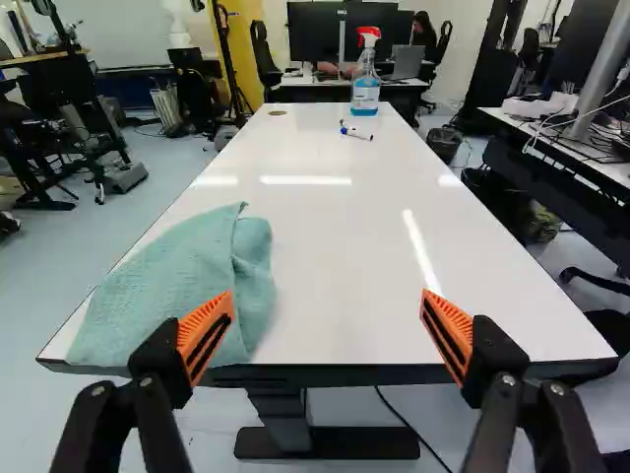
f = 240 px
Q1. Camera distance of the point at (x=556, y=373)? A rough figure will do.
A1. About 9 inches from the camera.

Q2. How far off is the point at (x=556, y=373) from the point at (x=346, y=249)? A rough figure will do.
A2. approx 11 inches

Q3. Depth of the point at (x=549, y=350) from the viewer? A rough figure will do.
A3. Roughly 9 inches from the viewpoint.

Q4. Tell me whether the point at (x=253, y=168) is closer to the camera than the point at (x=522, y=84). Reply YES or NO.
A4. YES

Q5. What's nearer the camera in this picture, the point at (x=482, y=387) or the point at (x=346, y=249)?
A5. That would be the point at (x=482, y=387).

